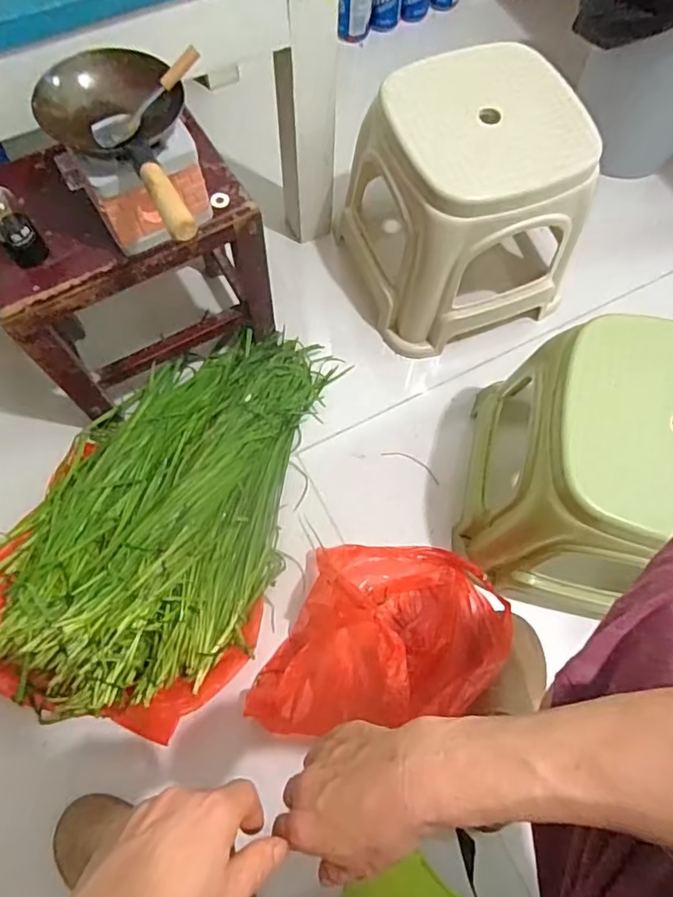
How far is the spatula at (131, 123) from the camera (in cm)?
48.4
